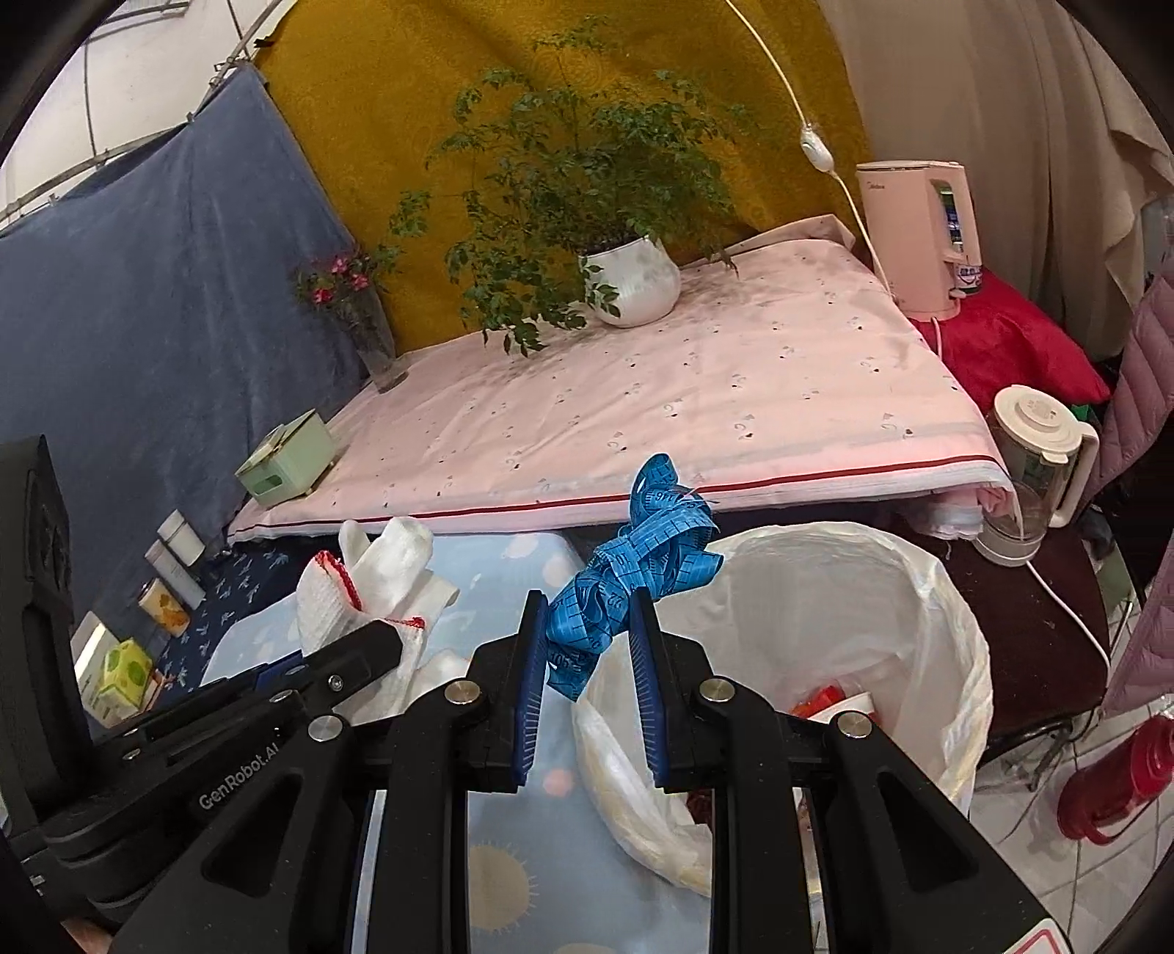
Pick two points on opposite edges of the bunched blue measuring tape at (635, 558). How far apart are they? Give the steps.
Physical size ≈ 7.6 cm
Edge pixels: (562, 694), (696, 495)
Size in pixels = sqrt((696 - 562)^2 + (694 - 495)^2) = 240 px
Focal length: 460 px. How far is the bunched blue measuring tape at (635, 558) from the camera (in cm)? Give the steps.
Depth = focal length * physical size / size in pixels = 460 * 7.6 / 240 = 14.6 cm
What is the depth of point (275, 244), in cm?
87.3
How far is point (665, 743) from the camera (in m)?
0.07
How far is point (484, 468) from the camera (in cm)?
50.8
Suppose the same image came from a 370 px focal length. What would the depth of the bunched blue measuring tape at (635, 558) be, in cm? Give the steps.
Depth = focal length * physical size / size in pixels = 370 * 7.6 / 240 = 11.7 cm
